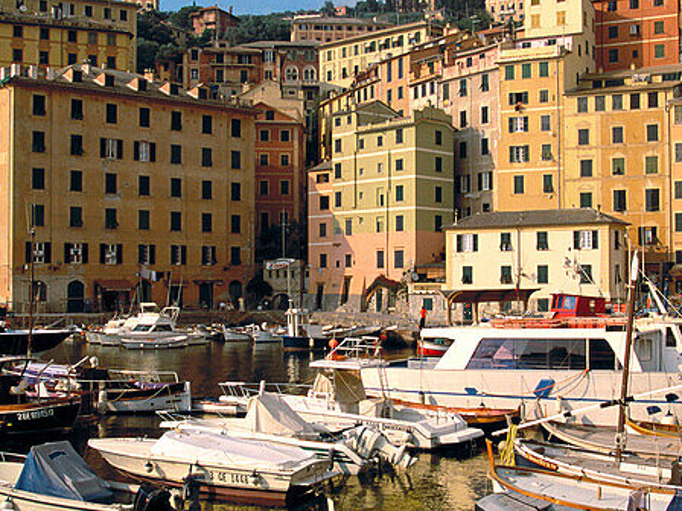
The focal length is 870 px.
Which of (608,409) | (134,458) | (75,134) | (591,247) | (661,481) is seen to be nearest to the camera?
(661,481)

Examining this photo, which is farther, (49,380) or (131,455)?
(49,380)

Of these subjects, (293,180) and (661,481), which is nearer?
(661,481)

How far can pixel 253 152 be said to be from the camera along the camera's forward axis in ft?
232

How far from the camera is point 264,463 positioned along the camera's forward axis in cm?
1847

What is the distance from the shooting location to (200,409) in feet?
87.6

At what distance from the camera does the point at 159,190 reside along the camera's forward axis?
64.8 metres

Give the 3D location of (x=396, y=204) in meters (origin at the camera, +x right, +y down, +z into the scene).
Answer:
(4.21, -3.85, 65.88)

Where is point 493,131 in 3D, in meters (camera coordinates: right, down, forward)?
(12.58, -10.18, 71.52)

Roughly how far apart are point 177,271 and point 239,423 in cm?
4463

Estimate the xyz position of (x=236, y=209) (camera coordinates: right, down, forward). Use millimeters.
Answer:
(-8190, -3659, 69185)

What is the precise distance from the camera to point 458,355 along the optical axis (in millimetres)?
26448

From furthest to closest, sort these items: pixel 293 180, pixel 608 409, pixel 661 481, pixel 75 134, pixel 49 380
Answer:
pixel 293 180 → pixel 75 134 → pixel 49 380 → pixel 608 409 → pixel 661 481

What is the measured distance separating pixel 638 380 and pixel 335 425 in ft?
27.6

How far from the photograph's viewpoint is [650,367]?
2401 centimetres

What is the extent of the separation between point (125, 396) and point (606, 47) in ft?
182

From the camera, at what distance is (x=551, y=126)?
63.4 metres

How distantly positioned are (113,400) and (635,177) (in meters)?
43.6

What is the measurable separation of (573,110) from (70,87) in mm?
35338

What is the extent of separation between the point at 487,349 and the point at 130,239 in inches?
1662

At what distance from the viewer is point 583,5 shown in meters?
67.9

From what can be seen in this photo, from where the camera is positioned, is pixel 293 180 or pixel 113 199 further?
pixel 293 180

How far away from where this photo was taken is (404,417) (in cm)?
2478
